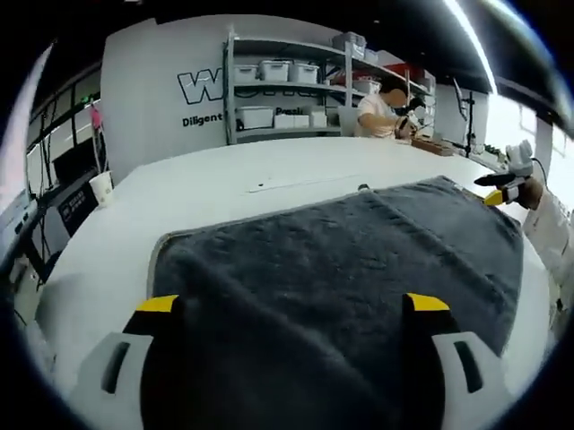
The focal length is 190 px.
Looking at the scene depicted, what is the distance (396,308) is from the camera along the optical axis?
13.0 centimetres

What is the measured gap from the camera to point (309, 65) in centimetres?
170.5

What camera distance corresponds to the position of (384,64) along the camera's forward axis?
9.339 ft

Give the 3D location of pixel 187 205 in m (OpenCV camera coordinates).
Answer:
(-0.184, -0.016, 0.303)

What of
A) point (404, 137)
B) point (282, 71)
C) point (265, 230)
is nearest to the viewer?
point (265, 230)

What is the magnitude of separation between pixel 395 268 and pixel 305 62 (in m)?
3.161

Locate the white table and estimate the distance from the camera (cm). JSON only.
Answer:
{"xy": [224, 184], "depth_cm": 39.0}

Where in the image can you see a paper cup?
(101,188)

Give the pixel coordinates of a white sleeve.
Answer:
[549, 219]

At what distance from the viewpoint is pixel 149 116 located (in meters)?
1.614

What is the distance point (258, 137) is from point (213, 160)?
1930mm

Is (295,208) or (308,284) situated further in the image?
(295,208)

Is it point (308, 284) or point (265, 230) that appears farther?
point (265, 230)

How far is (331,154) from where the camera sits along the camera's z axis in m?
0.618

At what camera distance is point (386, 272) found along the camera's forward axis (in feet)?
0.550

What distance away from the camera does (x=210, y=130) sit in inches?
84.29

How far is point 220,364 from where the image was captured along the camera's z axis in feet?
0.303

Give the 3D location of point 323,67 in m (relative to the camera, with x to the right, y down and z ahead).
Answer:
(0.517, -2.349, 2.322)

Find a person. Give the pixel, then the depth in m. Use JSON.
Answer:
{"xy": [381, 112], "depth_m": 1.206}

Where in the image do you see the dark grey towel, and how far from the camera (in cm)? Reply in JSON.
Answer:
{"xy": [359, 260], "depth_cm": 18.4}

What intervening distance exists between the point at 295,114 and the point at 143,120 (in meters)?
2.164

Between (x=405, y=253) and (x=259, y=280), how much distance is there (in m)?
0.166
